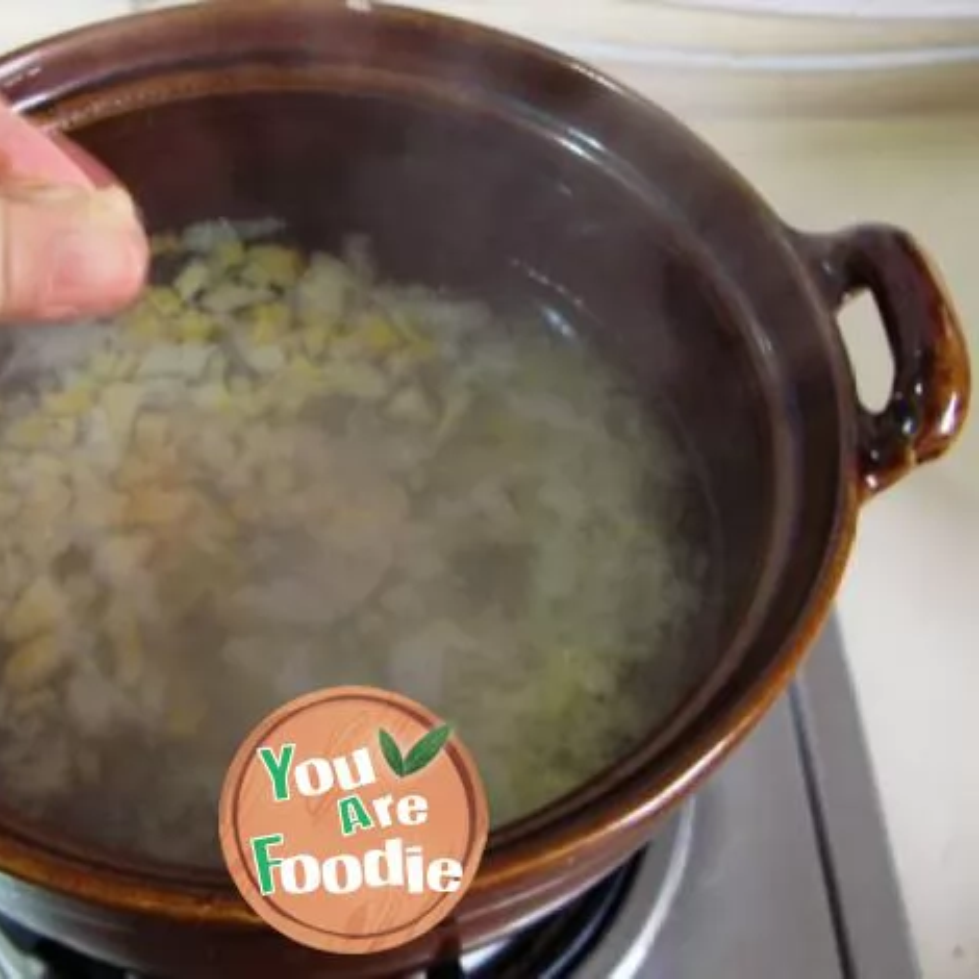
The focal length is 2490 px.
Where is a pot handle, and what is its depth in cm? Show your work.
Pixel: (911, 344)
Endpoints: (873, 226), (925, 461)
Size in the image = √((925 − 873)² + (461 − 226)²) = 241 px
Actual size ≈ 5.5 cm
Distance from the camera = focal length × actual size / size in the image = 2490 × 5.5 / 241 = 56.8 cm
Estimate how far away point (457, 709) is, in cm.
62.2
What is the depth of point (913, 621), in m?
0.688
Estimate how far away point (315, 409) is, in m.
0.692
